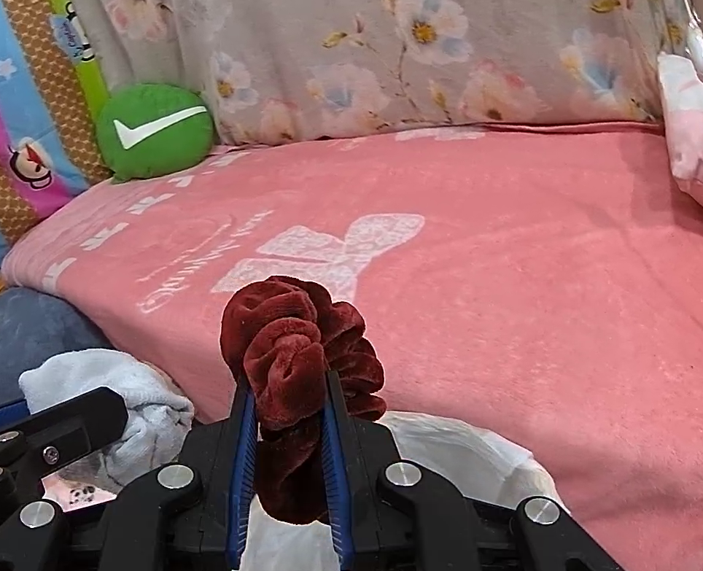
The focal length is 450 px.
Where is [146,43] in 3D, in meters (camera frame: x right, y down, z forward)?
(-0.563, -0.700, 1.063)

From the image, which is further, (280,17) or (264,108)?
(264,108)

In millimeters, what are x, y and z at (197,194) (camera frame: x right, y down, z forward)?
(-330, -200, 930)

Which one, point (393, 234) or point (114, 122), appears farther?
point (114, 122)

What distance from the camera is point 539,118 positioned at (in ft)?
2.648

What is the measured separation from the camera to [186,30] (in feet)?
3.324

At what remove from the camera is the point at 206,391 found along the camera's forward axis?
0.570 meters

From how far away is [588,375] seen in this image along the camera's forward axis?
346 mm

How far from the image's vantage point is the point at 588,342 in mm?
375

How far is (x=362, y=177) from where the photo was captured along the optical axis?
791 millimetres

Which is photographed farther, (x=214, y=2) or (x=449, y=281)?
(x=214, y=2)

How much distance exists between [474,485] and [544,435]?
8.8cm

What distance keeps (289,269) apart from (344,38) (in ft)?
1.923

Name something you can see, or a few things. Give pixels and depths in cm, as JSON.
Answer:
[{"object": "pink bed", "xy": [541, 317], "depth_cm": 41.7}, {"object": "lined bin", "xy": [461, 469], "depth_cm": 37.8}]

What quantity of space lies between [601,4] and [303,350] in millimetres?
845

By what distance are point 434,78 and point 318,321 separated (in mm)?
858

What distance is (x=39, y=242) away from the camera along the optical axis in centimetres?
92.8

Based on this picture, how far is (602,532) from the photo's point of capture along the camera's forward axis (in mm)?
309
